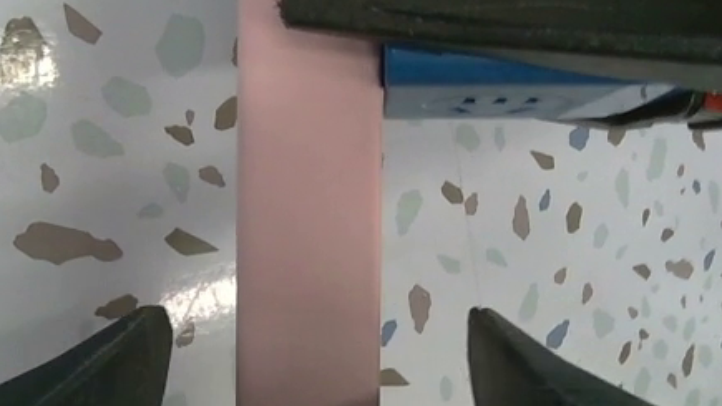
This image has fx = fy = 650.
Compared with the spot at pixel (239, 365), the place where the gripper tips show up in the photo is higher.
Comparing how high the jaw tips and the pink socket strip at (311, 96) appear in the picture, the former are lower.
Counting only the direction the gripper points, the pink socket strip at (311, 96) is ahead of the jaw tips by 0.9 centimetres.
